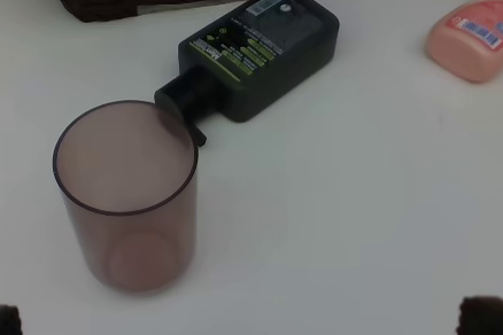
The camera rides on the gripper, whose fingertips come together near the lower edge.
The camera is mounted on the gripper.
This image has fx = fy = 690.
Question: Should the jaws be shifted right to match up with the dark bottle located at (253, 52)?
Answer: yep

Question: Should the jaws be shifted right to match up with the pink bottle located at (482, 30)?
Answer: yep

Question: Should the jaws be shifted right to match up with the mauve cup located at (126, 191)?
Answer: nope

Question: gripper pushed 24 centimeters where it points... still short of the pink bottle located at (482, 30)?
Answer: yep

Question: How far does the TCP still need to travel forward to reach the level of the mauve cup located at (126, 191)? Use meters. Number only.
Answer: 0.248

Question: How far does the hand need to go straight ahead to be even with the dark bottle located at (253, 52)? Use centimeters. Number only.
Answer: 34.5

